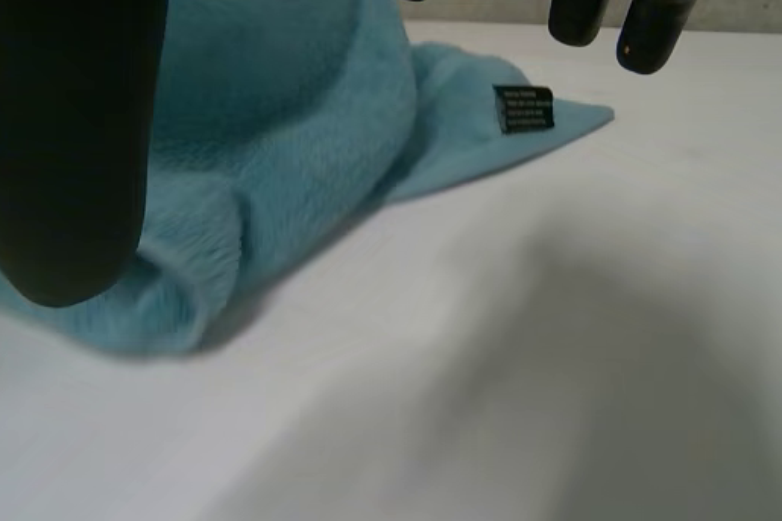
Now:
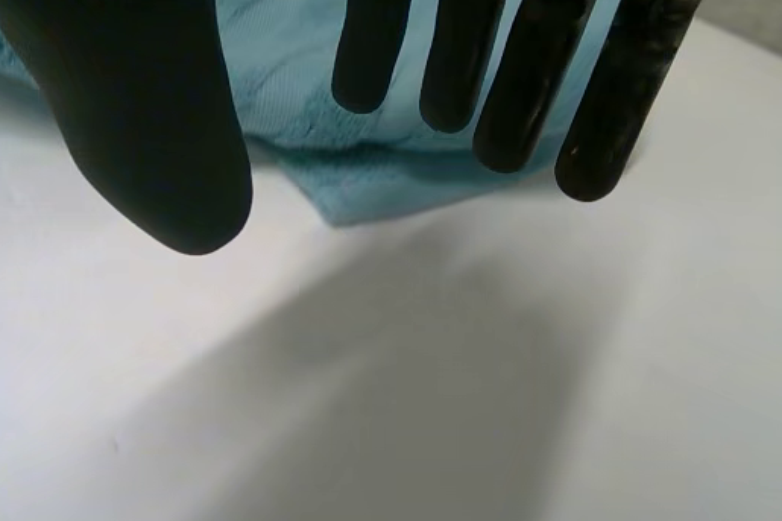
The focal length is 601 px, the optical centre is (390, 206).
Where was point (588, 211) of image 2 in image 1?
out of view
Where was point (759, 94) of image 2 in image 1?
out of view
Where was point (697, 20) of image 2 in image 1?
out of view
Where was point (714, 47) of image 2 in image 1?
out of view
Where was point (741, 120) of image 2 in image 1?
out of view
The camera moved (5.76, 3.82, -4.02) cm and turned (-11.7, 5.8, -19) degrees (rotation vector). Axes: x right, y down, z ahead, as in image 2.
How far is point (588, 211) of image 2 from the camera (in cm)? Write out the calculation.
Same point in image 1: out of view, so can't triangulate
Depth ≈ 36.2 cm
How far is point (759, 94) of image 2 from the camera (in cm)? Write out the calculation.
Same point in image 1: out of view, so can't triangulate
Depth ≈ 49.7 cm
